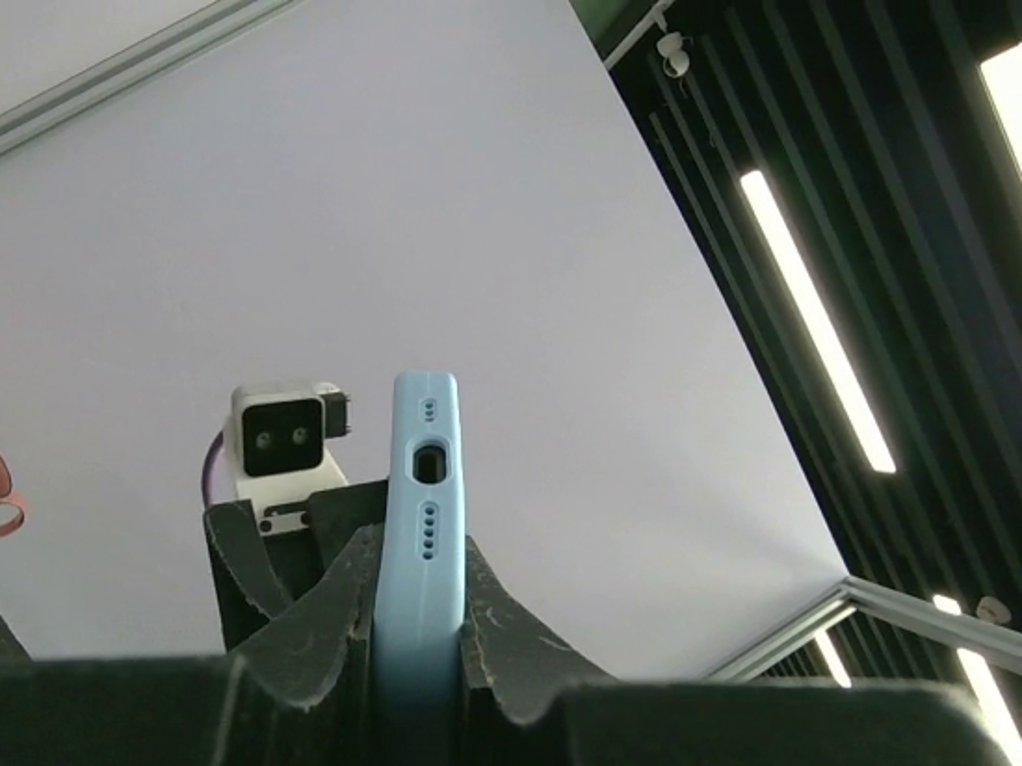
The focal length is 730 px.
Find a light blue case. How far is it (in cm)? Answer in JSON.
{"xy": [420, 577], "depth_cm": 10.0}
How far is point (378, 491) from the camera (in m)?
0.362
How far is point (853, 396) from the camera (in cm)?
250.2
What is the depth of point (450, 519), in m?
0.109
